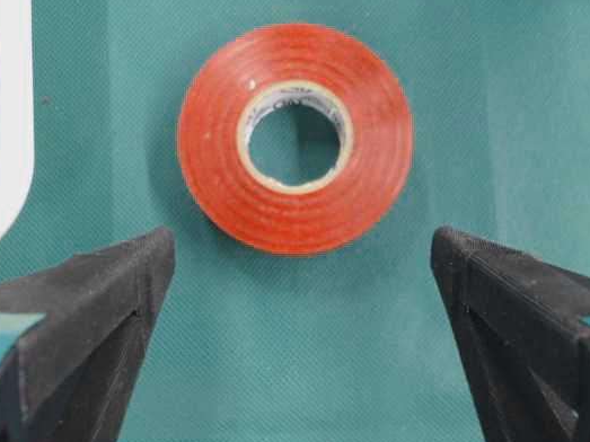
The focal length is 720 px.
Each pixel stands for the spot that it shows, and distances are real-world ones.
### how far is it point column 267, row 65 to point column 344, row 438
That's roughly 121 mm.

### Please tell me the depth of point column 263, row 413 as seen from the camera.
Looks like 231 mm.

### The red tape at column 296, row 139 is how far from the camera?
Looks like 244 mm.

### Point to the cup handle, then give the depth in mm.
I don't see the cup handle anywhere in the frame.

